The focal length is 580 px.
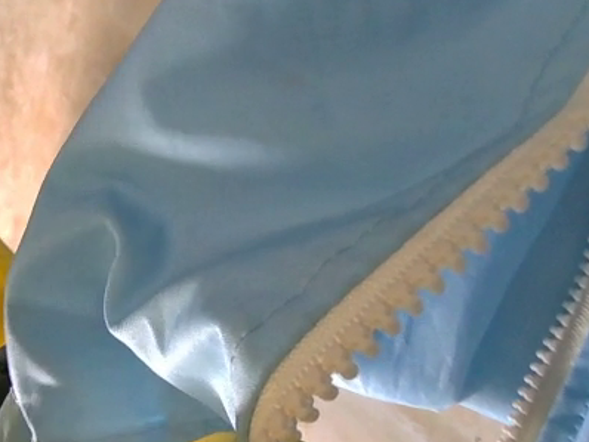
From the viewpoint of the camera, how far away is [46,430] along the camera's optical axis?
13.2 centimetres

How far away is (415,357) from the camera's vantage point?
16.7 centimetres

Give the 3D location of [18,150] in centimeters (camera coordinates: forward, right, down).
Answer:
(39.9, -19.6, -5.1)

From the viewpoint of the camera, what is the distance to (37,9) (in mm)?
386

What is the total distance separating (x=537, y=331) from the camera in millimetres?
158

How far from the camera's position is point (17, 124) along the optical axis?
1.314ft

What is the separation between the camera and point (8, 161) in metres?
0.411

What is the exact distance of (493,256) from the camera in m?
0.156

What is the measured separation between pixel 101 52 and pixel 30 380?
0.795 ft

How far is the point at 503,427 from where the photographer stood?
0.533 ft

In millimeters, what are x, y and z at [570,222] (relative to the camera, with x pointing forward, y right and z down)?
(154, 70, 1)

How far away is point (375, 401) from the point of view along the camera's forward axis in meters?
0.193

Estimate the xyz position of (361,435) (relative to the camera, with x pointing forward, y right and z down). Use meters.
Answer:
(0.195, 0.022, 0.072)

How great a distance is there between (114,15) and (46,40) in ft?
0.284
